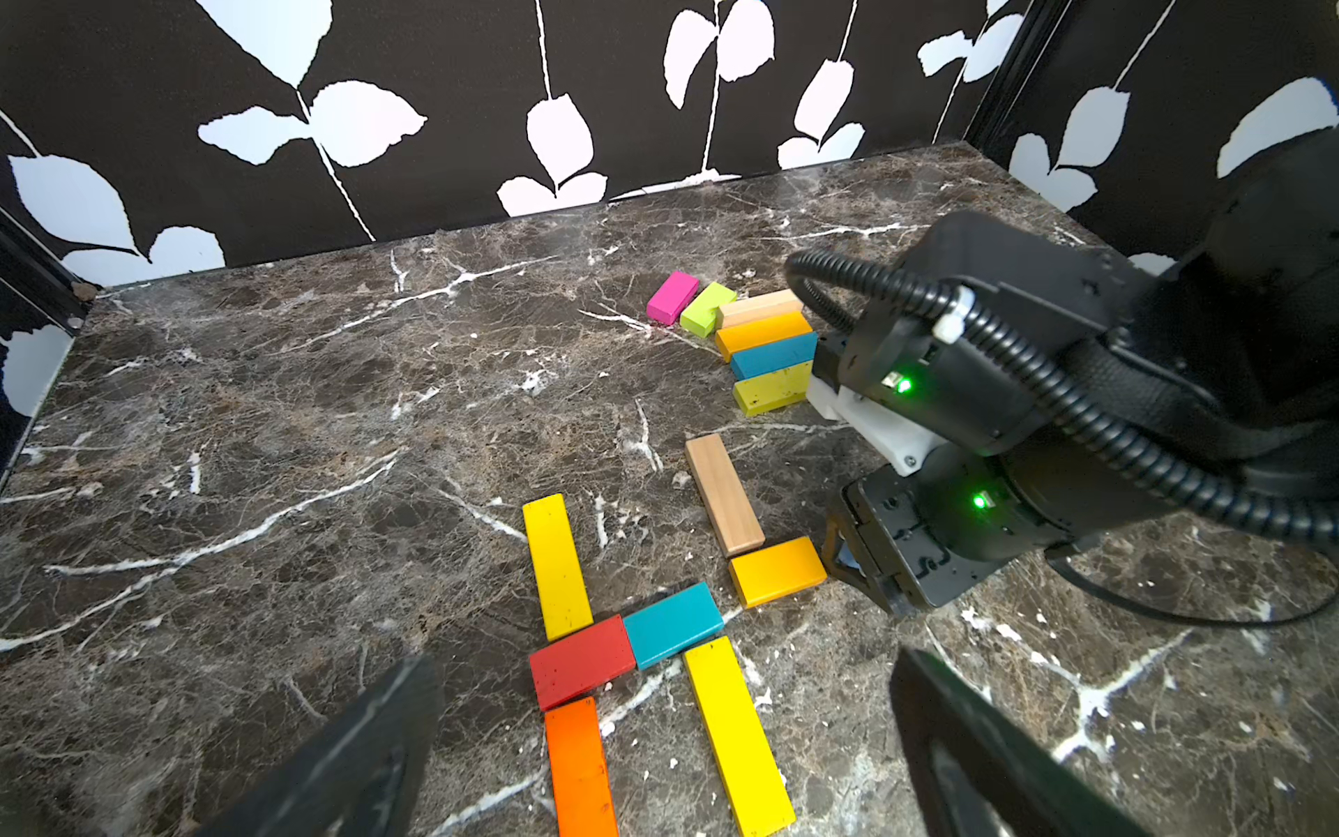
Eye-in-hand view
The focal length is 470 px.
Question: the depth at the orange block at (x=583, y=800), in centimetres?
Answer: Somewhere near 24.7 centimeters.

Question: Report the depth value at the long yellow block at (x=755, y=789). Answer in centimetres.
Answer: I'd estimate 25.2 centimeters.

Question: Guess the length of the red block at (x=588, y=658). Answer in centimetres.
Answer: Roughly 5.9 centimeters at its longest.

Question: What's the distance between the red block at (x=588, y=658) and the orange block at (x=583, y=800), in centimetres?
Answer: I'd say 6.4 centimeters.

